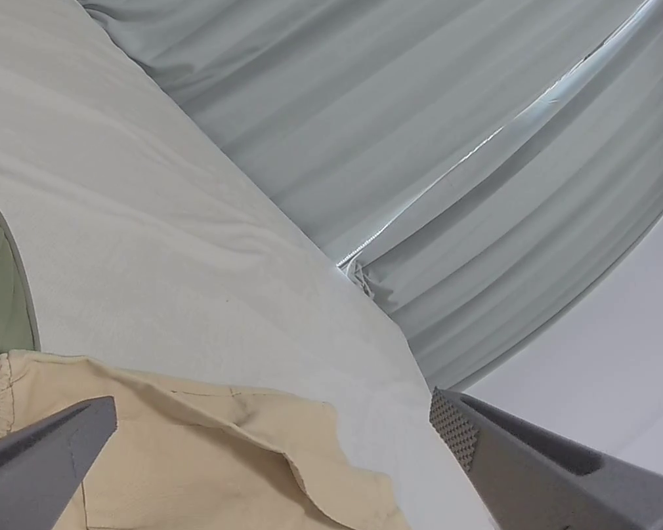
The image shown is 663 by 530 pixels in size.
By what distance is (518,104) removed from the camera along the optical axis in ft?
3.87

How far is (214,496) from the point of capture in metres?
0.21

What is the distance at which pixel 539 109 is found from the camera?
3.962 ft

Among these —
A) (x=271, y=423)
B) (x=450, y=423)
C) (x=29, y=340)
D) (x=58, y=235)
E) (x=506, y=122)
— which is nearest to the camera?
(x=450, y=423)

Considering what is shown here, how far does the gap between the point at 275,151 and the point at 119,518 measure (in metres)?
1.09

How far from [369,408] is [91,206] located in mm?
620

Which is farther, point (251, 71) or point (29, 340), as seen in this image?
point (251, 71)

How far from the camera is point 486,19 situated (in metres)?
0.97

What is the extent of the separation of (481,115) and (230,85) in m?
0.91

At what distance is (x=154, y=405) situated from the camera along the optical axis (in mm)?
203

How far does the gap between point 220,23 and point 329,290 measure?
0.86 meters

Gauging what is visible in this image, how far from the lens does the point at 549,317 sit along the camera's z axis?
6.416ft

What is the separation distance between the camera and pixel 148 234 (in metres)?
0.39

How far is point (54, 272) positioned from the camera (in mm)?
229

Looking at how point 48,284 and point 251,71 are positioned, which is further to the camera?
point 251,71

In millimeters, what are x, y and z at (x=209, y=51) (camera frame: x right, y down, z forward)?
(-339, -622, 829)

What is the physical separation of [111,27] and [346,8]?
2.335 feet

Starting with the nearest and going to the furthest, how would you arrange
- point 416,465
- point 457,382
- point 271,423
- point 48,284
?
point 48,284 → point 271,423 → point 416,465 → point 457,382

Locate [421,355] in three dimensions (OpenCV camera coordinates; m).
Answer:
(0.492, 0.493, 1.847)

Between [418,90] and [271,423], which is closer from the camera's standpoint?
[271,423]

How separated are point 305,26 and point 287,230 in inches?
25.53

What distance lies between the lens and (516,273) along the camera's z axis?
169.5 centimetres

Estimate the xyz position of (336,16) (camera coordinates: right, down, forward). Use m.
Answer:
(0.042, -0.754, 0.886)
